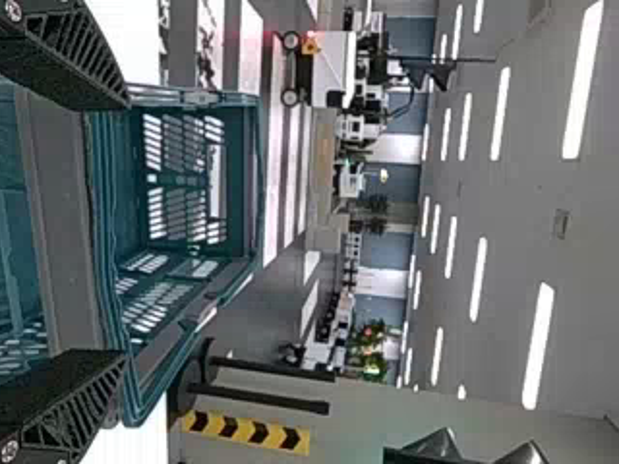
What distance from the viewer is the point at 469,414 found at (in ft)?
9.29

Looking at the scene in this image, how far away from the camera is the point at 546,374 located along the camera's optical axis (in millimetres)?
3808

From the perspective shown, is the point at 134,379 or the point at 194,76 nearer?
the point at 134,379

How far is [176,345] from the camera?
12.61 inches

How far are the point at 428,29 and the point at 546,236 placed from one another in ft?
35.04

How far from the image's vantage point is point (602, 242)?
3.14m

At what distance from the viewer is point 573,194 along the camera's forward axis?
3646 mm

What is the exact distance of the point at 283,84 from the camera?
14.232 ft

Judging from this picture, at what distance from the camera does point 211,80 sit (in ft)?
8.35

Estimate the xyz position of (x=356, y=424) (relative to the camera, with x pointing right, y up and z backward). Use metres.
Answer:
(0.291, -1.201, -2.629)

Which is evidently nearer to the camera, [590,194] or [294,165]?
[590,194]

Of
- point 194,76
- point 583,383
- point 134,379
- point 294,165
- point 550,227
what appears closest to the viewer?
point 134,379

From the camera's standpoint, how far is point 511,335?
15.681 feet

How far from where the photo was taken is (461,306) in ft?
23.54

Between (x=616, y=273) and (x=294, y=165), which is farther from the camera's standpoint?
(x=294, y=165)

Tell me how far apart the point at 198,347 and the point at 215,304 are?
97.83 inches

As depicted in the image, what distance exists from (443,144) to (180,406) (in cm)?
954.6

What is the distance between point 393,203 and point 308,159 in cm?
766.1

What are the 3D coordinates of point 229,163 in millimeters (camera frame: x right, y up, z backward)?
(-93, 79, -477)

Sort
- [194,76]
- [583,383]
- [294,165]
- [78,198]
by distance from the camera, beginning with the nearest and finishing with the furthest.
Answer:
[78,198] < [194,76] < [583,383] < [294,165]

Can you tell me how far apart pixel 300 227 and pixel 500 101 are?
10.809ft

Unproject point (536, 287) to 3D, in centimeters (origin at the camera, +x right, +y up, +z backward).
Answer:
(221.0, -53.9, -420.3)

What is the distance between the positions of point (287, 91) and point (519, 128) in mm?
2886
